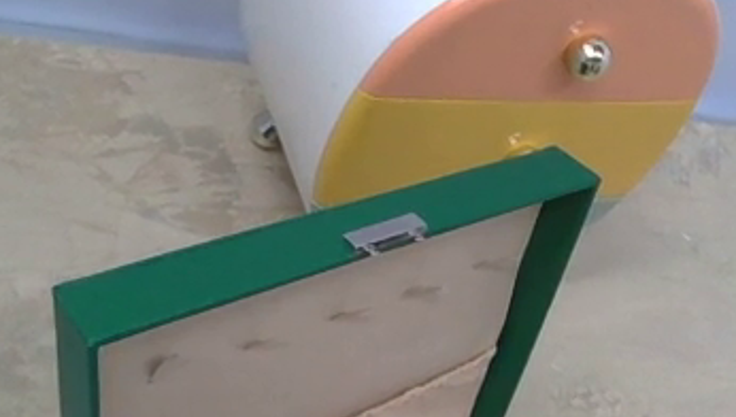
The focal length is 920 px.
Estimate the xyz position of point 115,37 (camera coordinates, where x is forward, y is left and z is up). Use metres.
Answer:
(0.707, 0.193, 0.129)

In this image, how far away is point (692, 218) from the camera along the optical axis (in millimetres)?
773

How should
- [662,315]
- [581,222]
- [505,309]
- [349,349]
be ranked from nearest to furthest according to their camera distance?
[349,349]
[581,222]
[505,309]
[662,315]

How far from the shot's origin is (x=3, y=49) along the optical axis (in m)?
0.644

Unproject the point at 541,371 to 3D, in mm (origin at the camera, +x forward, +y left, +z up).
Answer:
(607, -114, -109)

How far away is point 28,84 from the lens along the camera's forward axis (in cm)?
63.1

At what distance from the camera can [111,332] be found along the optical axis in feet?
0.875

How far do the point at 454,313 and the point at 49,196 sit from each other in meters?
0.292

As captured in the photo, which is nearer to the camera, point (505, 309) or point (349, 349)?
point (349, 349)

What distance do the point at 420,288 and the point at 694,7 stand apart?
219 millimetres

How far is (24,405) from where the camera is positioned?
1.545 ft

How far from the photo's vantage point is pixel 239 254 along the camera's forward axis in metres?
0.300

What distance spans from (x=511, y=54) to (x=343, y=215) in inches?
6.91

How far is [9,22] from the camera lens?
0.681 metres

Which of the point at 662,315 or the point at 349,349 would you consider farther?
the point at 662,315

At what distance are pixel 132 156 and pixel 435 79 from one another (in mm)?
251

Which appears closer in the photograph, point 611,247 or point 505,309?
point 505,309

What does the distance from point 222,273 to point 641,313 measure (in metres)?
0.460

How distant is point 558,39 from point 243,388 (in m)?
0.237

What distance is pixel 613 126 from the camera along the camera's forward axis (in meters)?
0.532

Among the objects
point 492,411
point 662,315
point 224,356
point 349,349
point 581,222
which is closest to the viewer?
point 224,356

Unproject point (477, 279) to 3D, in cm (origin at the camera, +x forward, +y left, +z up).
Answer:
(41.1, -4.8, -3.3)

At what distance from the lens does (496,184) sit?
1.212ft
